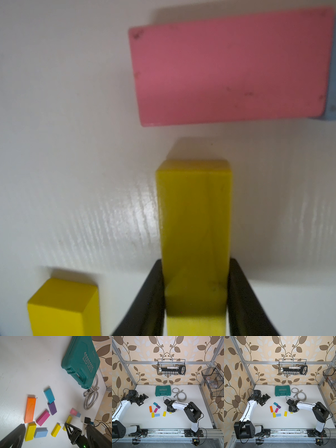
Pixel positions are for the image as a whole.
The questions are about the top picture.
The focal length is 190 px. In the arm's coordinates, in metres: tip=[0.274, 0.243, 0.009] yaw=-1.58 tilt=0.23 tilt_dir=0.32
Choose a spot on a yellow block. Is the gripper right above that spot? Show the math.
Yellow block: pixel (194, 210)
Spot straight below the gripper: (192, 273)
Error right in the picture ≈ 0.002 m
Error up in the picture ≈ 0.040 m
Picture right, in the arm's axes = (cos(yaw), sin(yaw)) = (cos(-1.58), sin(-1.58)) = (-0.009, -1.000)
Picture up, in the arm's axes = (-sin(yaw), cos(yaw)) = (1.000, -0.009)
Move = error right × picture right + error up × picture up = 0.002 × (-0.009, -1.000) + 0.040 × (1.000, -0.009) = (0.040, -0.002) m
New position = tip + move = (0.274, 0.243) + (0.040, -0.002) = (0.314, 0.241) m
Length of the move = √(0.040² + (-0.002)²) = 0.040 m
Lined up (within 0.02 m)? 0.040 ≥ 0.02, so no
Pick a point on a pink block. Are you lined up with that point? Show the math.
Pink block: pixel (231, 67)
Spot straight below the gripper: (192, 273)
Error right in the picture ≈ 0.012 m
Error up in the picture ≈ 0.087 m
Picture right, in the arm's axes = (cos(yaw), sin(yaw)) = (cos(-1.58), sin(-1.58)) = (-0.009, -1.000)
Picture up, in the arm's axes = (-sin(yaw), cos(yaw)) = (1.000, -0.009)
Move = error right × picture right + error up × picture up = 0.012 × (-0.009, -1.000) + 0.087 × (1.000, -0.009) = (0.087, -0.013) m
New position = tip + move = (0.274, 0.243) + (0.087, -0.013) = (0.361, 0.230) m
Length of the move = √(0.087² + (-0.013)²) = 0.088 m
Lined up (within 0.02 m)? 0.088 ≥ 0.02, so no
